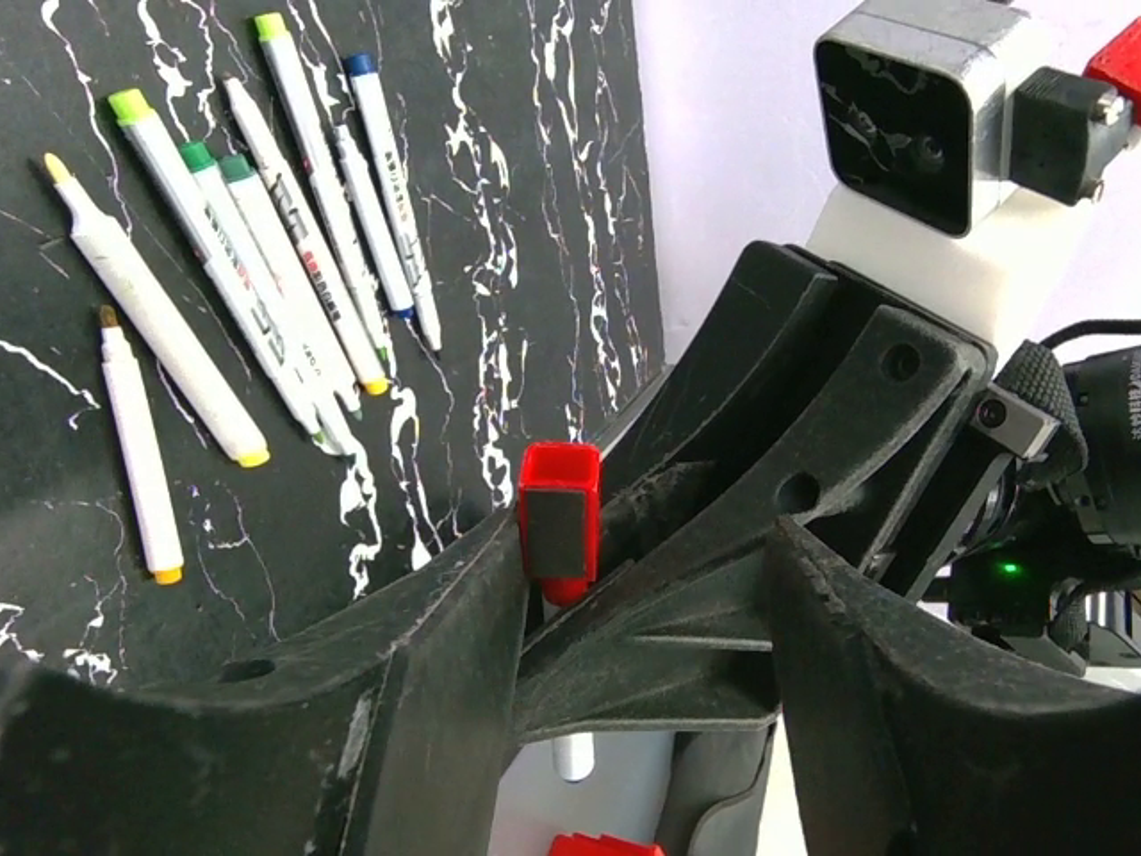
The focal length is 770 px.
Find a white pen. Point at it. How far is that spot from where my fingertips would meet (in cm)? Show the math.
Where the fingertips would meet: at (642, 533), depth ~ 14.9 cm
White pen: at (118, 361), depth ~ 22.6 cm
Ahead = object depth - fingertip depth = 22.6 - 14.9 = 7.7 cm
Right of the fingertips ~ -15.7 cm
Down from the fingertips ~ -4.1 cm
Total distance = sqrt(ahead**2 + right**2 + down**2) = sqrt(7.7**2 + (-15.7)**2 + (-4.1)**2) = 18.0 cm
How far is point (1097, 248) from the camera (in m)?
0.556
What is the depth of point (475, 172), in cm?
39.6
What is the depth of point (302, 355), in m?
0.288
